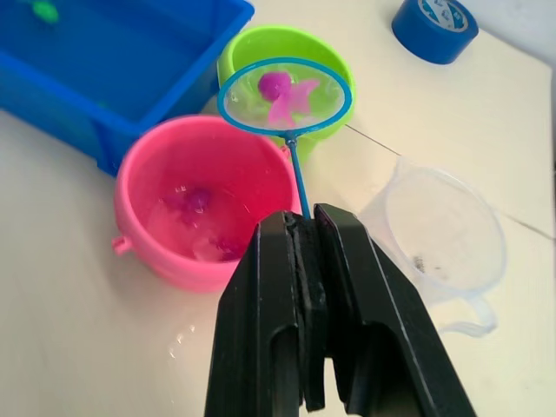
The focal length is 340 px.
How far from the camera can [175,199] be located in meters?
0.265

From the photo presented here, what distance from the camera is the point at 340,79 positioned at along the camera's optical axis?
0.207 m

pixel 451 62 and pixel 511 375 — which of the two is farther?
pixel 451 62

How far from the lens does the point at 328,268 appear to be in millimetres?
68

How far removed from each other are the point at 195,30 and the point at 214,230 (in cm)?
21.9

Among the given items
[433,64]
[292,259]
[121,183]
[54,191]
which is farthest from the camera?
[433,64]

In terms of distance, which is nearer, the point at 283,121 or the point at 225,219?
the point at 283,121

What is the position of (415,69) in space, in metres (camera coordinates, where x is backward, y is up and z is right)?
(-0.476, 0.192, 0.194)

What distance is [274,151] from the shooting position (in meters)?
0.226

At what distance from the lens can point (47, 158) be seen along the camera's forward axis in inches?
10.63

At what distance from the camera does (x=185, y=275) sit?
19.3 centimetres

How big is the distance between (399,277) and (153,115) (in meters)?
0.202

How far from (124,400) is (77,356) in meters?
0.043

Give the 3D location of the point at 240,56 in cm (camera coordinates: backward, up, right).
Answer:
(-29.5, 13.1, -3.3)

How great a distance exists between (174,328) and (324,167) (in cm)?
20.4

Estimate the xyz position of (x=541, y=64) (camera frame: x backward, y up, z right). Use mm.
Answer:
(-604, 255, 475)

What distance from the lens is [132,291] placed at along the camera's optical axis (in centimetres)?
24.4

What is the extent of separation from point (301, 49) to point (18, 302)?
306 millimetres

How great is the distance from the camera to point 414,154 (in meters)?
0.395

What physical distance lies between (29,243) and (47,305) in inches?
1.86

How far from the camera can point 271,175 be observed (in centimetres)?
23.7

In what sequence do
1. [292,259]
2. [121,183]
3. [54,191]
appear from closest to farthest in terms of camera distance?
[292,259]
[121,183]
[54,191]

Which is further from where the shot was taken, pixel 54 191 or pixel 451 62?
pixel 451 62
